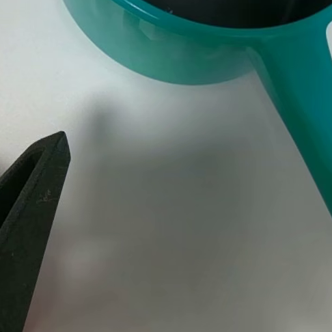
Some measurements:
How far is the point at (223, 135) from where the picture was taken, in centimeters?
around 19.0 cm

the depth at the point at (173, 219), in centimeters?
around 18.3 cm

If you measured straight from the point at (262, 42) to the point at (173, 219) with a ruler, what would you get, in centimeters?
around 8.4 cm

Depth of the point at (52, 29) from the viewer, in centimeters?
around 18.2 cm

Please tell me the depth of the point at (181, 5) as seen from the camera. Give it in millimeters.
around 189 mm

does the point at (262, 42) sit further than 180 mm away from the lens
nope

